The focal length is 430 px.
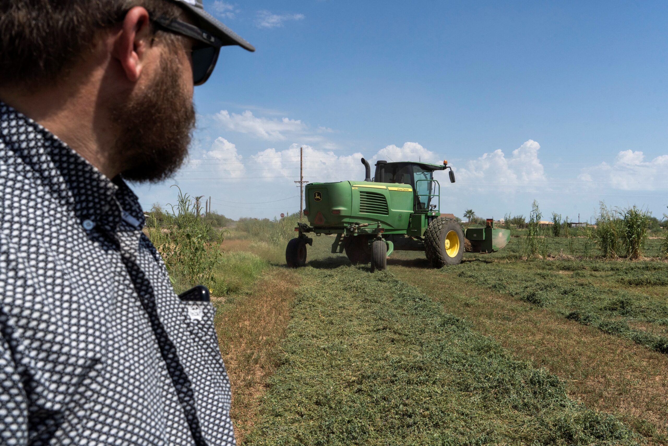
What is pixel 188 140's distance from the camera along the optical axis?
1044mm

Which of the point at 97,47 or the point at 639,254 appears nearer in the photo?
the point at 97,47

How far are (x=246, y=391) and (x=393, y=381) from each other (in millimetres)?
1228

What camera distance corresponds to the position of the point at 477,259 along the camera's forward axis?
13.5m

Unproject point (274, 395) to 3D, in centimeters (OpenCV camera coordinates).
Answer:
(-48, 139, 347)

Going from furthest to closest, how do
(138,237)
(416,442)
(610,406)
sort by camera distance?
(610,406)
(416,442)
(138,237)

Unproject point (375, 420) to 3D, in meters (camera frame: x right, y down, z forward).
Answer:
(0.29, 1.39, 3.03)

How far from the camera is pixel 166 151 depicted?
3.22ft

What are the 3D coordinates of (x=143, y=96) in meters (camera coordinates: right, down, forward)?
(-0.38, -0.25, 0.86)

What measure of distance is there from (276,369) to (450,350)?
5.69 ft

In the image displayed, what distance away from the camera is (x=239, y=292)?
301 inches

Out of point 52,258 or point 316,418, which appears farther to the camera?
point 316,418

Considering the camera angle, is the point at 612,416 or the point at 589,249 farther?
the point at 589,249

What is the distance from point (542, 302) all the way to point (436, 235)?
4.38 m

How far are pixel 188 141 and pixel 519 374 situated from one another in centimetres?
362

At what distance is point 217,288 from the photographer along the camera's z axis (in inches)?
289

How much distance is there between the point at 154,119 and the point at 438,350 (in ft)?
13.3

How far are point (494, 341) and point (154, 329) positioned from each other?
14.4 feet

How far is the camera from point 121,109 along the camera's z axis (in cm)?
83

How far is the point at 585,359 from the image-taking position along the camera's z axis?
4.28 meters

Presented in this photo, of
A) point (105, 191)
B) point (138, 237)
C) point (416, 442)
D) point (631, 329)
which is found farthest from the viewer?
point (631, 329)

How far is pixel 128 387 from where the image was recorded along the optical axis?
2.54ft

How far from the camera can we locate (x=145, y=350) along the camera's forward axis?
849 mm
